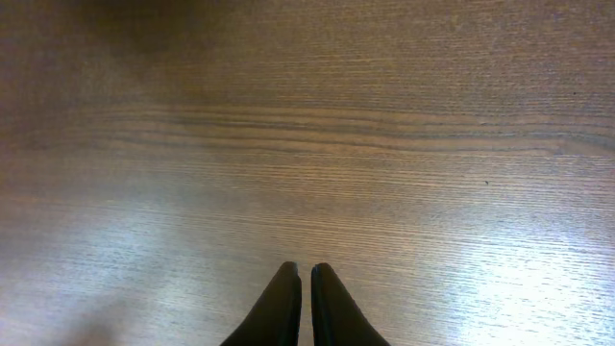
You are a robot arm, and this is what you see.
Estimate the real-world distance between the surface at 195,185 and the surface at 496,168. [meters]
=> 0.256 meters.
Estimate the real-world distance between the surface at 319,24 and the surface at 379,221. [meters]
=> 0.165 meters.
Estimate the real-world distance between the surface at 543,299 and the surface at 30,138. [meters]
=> 0.509 meters.
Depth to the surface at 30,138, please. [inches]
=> 13.1 inches.
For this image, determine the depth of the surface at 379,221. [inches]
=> 10.3 inches.
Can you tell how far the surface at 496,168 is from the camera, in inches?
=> 9.2 inches.
